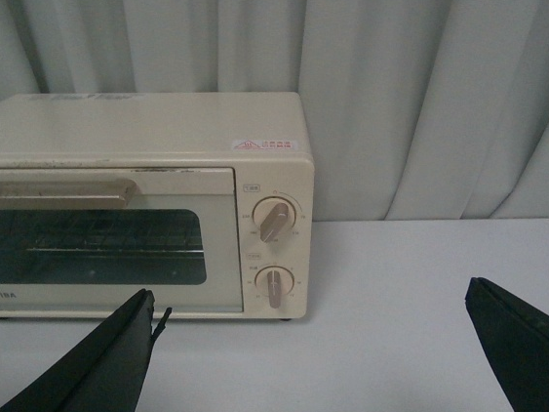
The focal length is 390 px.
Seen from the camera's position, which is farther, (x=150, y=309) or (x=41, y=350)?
(x=41, y=350)

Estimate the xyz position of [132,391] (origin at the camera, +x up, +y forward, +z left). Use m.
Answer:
(-0.041, 0.085, 0.032)

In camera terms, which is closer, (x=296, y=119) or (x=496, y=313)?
(x=496, y=313)

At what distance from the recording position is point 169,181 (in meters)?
0.31

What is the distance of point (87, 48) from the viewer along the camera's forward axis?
43.7 cm

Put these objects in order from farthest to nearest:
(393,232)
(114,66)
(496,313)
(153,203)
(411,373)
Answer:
1. (393,232)
2. (114,66)
3. (411,373)
4. (153,203)
5. (496,313)

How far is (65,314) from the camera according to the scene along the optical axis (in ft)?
1.27

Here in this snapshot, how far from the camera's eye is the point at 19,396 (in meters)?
0.06

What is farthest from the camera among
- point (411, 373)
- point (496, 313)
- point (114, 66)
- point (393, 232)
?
point (393, 232)

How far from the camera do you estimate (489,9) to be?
0.41m

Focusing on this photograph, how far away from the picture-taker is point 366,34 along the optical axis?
0.44 metres

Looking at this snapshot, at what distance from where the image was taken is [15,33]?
43.8 centimetres

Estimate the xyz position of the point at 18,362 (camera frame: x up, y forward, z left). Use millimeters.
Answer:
(-155, 374, 254)

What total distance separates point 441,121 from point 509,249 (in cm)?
21.9

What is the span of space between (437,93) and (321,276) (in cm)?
26.1

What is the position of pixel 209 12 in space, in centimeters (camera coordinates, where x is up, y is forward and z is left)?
(21.4, 42.4, 7.2)

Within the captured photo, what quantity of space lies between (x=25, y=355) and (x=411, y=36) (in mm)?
538

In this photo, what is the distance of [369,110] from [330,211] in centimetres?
16.8

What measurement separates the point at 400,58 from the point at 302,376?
0.37 m

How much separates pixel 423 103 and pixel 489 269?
23.3 centimetres

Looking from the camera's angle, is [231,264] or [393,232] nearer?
[231,264]

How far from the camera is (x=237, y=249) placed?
1.142ft

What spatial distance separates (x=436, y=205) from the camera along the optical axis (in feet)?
1.90
